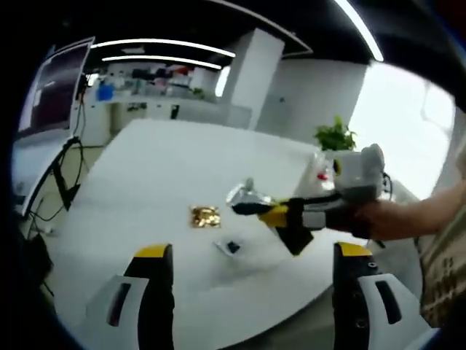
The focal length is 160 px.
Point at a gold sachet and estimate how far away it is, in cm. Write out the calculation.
Position in the image: (205, 216)
Opposite edges: (191, 216), (220, 216)
Apparent size = 220 - 191 = 29 px
True size ≈ 6.2 cm
Depth = focal length * true size / apparent size = 160 * 6.2 / 29 = 34.2 cm
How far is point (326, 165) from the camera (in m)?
0.371
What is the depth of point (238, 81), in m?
2.313
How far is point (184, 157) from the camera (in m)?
0.523
